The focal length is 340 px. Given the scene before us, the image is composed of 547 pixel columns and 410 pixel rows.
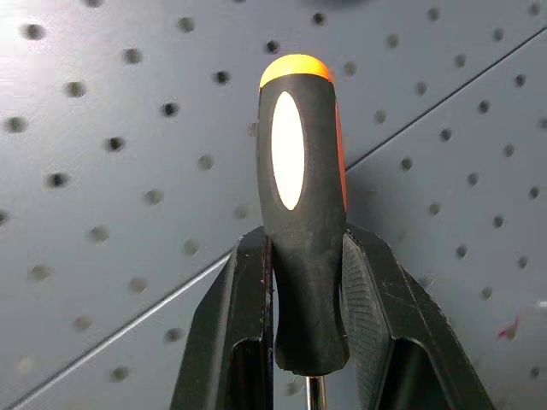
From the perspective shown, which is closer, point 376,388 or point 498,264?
point 376,388

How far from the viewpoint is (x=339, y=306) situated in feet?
0.294

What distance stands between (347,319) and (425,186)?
0.367 ft

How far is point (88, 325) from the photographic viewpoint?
146 mm

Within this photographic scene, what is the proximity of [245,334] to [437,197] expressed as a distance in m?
0.148

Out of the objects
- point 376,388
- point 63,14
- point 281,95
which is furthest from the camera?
point 63,14

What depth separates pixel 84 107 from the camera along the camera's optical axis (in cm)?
14.3

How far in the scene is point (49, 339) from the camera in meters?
0.144

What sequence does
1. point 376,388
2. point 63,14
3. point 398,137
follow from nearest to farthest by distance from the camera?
point 376,388, point 63,14, point 398,137

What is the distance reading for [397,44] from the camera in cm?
16.7

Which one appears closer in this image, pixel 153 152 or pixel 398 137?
pixel 153 152

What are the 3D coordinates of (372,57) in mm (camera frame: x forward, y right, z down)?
(165, 49, -74)

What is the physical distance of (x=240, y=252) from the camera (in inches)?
3.24

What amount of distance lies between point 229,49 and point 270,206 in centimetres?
9.5

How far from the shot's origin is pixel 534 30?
0.182 meters

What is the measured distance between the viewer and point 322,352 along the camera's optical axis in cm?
8.6

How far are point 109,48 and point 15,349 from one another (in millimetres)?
135

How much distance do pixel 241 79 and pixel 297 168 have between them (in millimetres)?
84

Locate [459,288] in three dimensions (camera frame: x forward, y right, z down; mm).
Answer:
(176, 99, 43)

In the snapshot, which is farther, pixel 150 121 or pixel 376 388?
pixel 150 121

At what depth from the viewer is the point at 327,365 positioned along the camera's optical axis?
0.086 m

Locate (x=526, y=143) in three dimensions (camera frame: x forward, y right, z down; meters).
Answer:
(0.183, 0.141, -0.035)

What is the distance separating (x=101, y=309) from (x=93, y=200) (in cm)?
4.8
